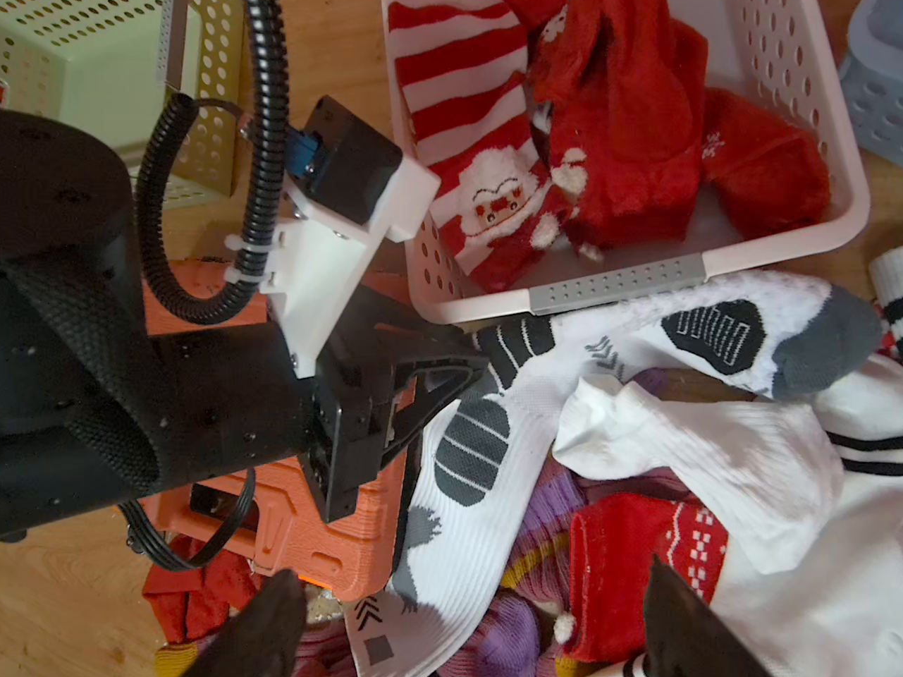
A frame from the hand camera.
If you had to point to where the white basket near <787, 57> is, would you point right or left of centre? Right.
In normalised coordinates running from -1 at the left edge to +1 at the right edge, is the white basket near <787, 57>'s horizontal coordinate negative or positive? Positive.
